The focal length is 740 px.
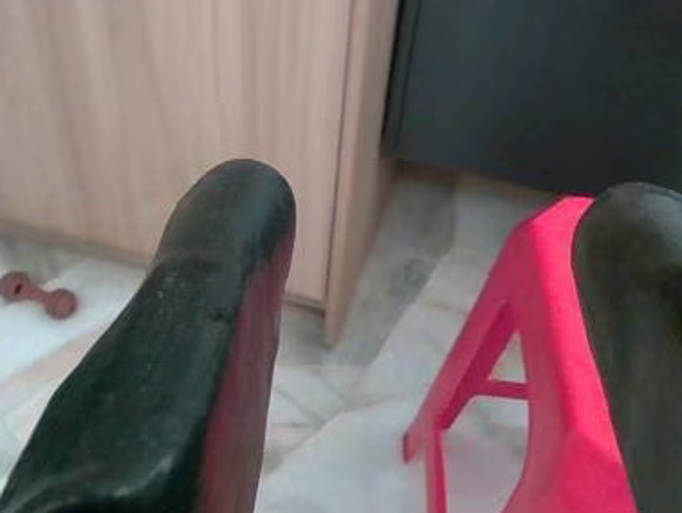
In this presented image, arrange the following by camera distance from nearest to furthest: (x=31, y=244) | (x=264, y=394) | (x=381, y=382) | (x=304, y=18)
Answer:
(x=264, y=394)
(x=304, y=18)
(x=381, y=382)
(x=31, y=244)

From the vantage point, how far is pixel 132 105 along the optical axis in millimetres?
797

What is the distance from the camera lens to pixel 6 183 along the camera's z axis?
939mm

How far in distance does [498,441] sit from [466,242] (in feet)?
1.133

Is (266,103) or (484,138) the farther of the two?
(484,138)

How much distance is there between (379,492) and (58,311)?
47.0 cm

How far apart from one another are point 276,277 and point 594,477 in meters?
0.382

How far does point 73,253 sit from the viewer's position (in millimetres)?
1071

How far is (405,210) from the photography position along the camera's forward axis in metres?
1.194

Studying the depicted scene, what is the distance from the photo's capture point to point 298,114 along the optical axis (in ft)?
2.442

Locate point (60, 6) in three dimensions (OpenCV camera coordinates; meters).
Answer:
(-0.281, -0.251, 0.730)

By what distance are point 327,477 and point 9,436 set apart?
14.41 inches

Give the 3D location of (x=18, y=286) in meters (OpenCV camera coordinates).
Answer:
(-0.422, 0.037, 0.994)

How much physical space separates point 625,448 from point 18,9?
2.625 feet

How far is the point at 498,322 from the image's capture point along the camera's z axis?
63.2 centimetres

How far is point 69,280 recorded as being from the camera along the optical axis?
103.7 centimetres

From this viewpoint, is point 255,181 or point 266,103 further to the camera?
point 266,103

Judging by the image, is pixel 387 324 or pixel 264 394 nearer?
pixel 264 394

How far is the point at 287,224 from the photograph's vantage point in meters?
0.102

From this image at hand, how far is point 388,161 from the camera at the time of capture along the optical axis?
105.8cm

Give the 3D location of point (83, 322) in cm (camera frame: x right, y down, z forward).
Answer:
(-33.5, 8.4, 99.0)

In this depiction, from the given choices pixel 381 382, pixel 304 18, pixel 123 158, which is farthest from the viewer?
pixel 381 382

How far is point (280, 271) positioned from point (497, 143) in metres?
0.832
